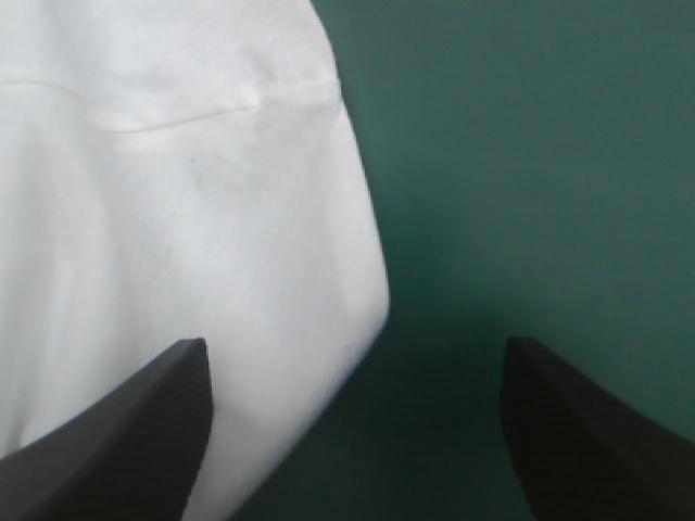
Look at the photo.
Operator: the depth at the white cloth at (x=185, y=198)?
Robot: 0.151 m
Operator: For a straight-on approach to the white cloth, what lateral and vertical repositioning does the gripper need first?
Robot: left by 0.047 m / up by 0.030 m
